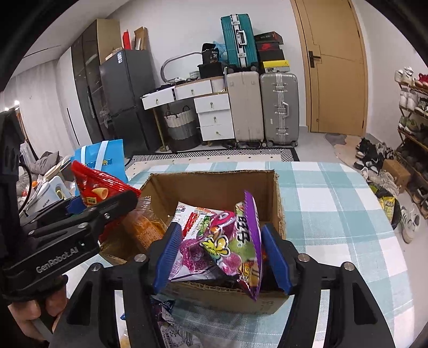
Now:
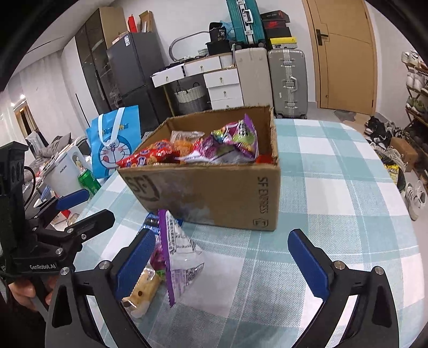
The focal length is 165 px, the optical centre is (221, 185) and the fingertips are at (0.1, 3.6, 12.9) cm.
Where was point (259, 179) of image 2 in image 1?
[264, 302]
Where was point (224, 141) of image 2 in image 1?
[219, 264]
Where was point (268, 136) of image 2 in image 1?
[269, 211]
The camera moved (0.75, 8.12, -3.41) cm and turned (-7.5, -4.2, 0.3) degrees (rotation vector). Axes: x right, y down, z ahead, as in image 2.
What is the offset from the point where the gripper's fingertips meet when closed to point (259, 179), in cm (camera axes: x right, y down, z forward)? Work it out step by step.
Match in image 1: (264, 302)
Lens distortion: too large to triangulate
Depth: about 14.3 cm
Right of the camera = (x - centre x) * depth / focal length = (259 - 221) * 14.3 / 165 = 3.3 cm
Down from the camera = (y - centre y) * depth / focal length = (179 - 185) * 14.3 / 165 = -0.5 cm
Offset = (right, down, depth) - fingertips = (3.3, -0.5, 14.3) - (0.1, 3.6, 12.9) = (3.2, -4.1, 1.4) cm
Between the fingers? no
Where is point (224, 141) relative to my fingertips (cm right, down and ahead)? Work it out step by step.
Match in image 1: (219, 264)
Lens distortion: small
Without the rotation = (219, 264) rotated by (7.5, 4.2, -0.3) degrees = (231, 239)
Parallax in y = 239 - 141 = 98 px
Pixels from centre = 239 - 185 = 54 px
Depth = (focal length * move down - pixels from centre * move ahead) / parallax = (165 * 8.12 - 54 * (-3.41)) / 98 = (1339.8 - (-184.14)) / 98 = 1523.94 / 98 = 15.6 cm
Right of the camera = (x - centre x) * depth / focal length = (224 - 221) * 15.6 / 165 = 0.3 cm
Down from the camera = (y - centre y) * depth / focal length = (141 - 185) * 15.6 / 165 = -4.2 cm
Offset = (right, down, depth) - fingertips = (0.3, -4.2, 15.6) - (0.1, 3.6, 12.9) = (0.2, -7.8, 2.7) cm
Between the fingers? no
